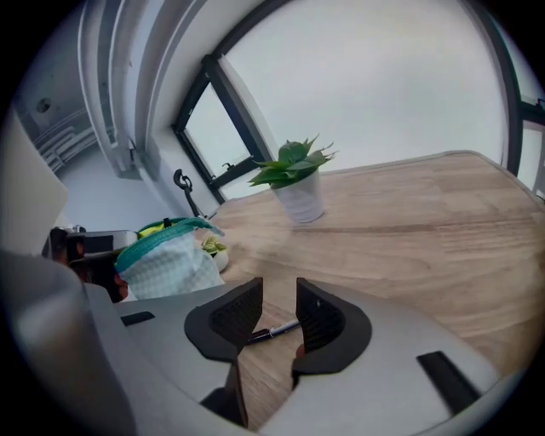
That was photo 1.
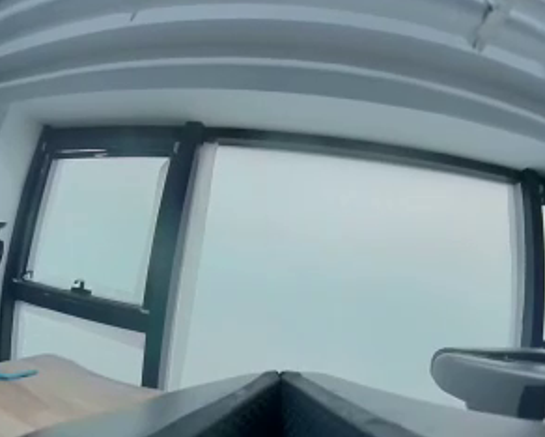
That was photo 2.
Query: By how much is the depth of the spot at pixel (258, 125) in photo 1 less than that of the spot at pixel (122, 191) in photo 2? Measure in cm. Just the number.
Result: 46.4
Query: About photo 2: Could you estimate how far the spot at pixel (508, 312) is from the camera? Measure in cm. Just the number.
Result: 103.8
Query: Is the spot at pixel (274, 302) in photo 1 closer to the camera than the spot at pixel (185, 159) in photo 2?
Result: Yes.
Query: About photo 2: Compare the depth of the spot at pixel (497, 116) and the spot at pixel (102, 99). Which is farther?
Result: spot at pixel (102, 99)
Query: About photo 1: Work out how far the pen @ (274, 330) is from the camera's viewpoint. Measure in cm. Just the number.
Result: 11.9
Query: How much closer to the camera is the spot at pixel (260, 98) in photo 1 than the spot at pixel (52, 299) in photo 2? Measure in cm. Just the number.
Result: 47.3
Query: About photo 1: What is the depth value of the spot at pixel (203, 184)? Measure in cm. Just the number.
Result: 137.4
